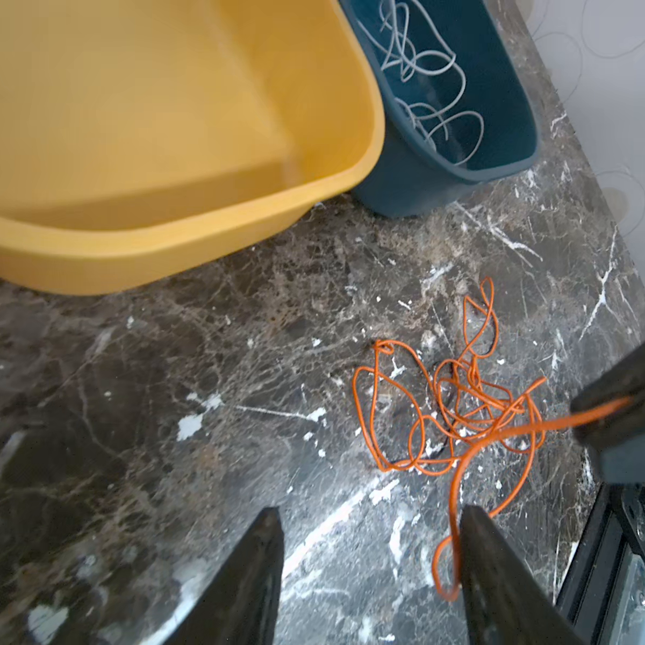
### How far left/right must the TCP travel to sit in line with the blue bin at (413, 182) in cm? Number only. Count right as positive.
2.5

### How far left/right must the TCP travel to sit in line with the yellow tray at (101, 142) in cm? Number only. Use signs: + is right.
-10.8

### How far vertically does the yellow tray sit from the gripper's forward line, in the gripper's own frame in cm? Number only. Use signs: + is up.
8.3

### Figure out if the end effector must move up or down in its own image frame to point at the blue bin.
up

